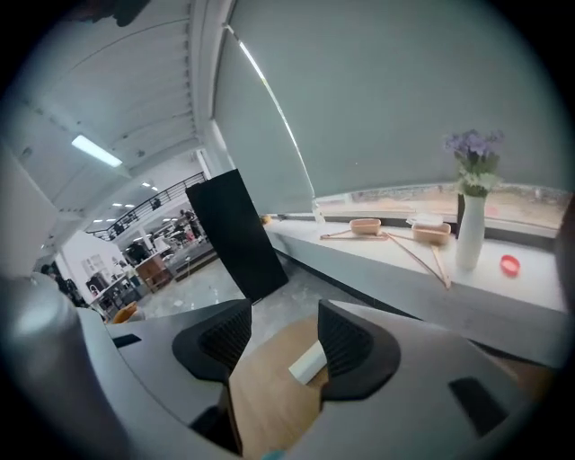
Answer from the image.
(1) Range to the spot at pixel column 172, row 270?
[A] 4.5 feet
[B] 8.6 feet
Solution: [B]
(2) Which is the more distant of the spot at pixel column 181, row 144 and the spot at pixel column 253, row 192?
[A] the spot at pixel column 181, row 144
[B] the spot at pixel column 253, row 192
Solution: [A]
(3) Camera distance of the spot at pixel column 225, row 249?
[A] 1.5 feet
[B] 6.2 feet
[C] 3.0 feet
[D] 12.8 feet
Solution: [C]
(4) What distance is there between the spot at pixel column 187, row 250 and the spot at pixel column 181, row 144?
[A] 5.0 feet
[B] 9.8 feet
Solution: [B]
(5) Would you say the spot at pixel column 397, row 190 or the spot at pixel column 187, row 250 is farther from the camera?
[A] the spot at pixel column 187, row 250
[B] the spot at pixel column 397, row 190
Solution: [A]
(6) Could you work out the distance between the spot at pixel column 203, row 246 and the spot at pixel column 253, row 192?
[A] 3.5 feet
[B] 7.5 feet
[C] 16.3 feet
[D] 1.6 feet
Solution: [B]
